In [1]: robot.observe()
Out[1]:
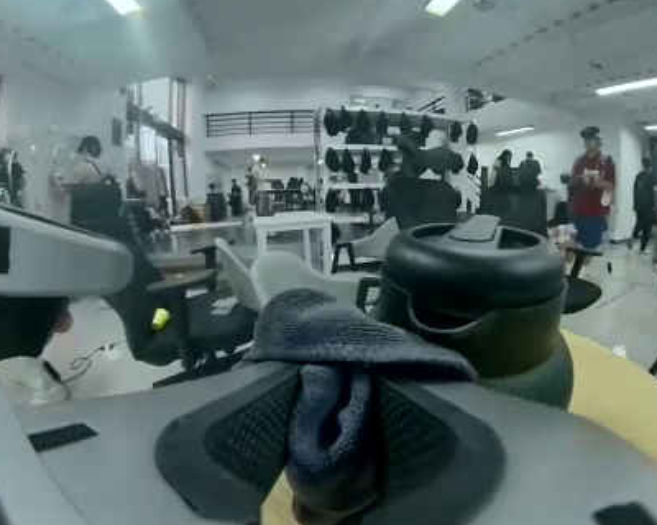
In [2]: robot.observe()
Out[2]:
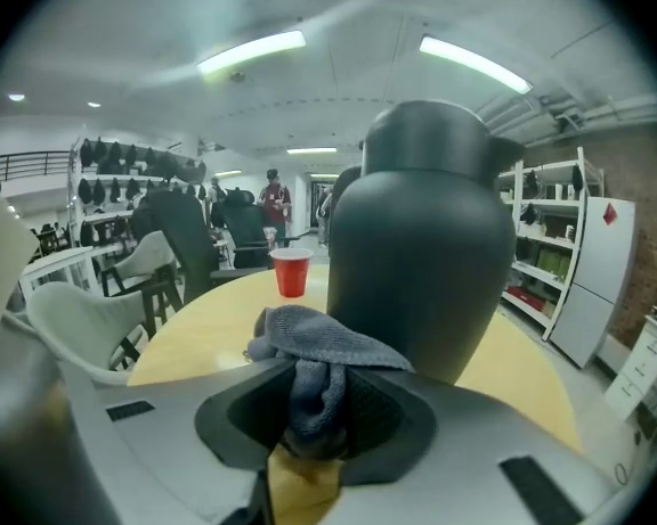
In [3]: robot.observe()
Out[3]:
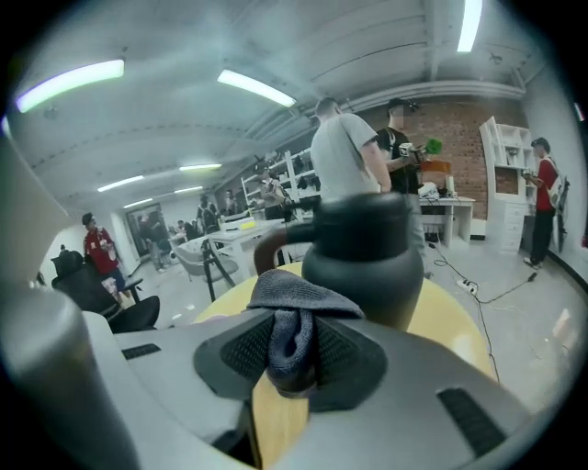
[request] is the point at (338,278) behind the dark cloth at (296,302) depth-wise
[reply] yes
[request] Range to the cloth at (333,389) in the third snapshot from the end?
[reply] approx. 0.09 meters
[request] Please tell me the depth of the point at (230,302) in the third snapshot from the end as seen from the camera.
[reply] approx. 1.15 meters
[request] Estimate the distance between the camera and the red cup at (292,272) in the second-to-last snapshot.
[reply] approx. 0.29 meters
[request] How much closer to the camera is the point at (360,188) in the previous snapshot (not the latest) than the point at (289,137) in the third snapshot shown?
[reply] 3.13 meters
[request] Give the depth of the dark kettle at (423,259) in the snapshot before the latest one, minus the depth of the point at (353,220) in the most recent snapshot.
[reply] -0.03 meters
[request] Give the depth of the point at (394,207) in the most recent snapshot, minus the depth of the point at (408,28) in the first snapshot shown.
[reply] -2.06 meters
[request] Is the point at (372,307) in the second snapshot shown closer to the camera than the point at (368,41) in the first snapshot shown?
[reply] yes
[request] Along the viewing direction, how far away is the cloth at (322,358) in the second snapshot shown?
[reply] approx. 0.08 meters
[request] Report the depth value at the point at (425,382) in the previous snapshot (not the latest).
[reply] approx. 0.07 meters
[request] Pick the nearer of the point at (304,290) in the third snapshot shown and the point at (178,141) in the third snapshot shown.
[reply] the point at (304,290) in the third snapshot shown
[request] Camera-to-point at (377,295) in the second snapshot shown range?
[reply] approx. 0.09 meters
